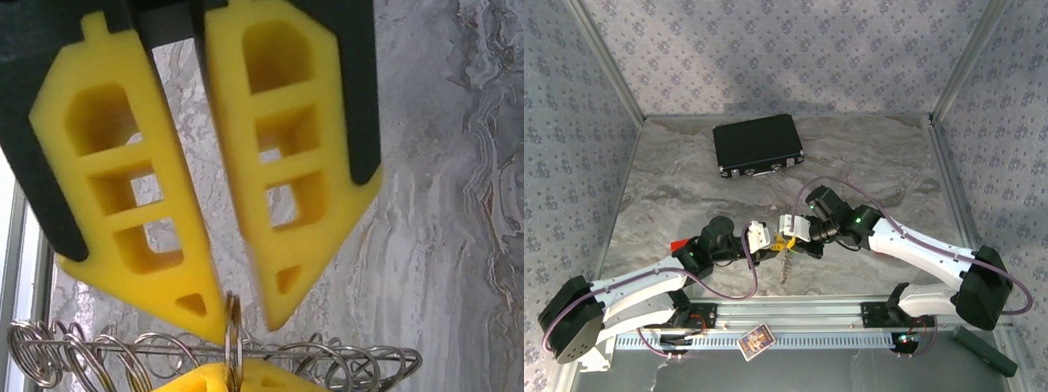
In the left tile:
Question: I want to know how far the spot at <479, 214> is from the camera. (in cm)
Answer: roughly 26.6 centimetres

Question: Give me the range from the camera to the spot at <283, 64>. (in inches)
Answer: roughly 3.0 inches

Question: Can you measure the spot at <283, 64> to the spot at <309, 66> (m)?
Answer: roughly 0.006 metres

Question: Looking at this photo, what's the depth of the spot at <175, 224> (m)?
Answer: roughly 0.074 metres

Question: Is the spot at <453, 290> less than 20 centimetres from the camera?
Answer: no

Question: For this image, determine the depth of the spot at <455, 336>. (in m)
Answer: roughly 0.239 metres

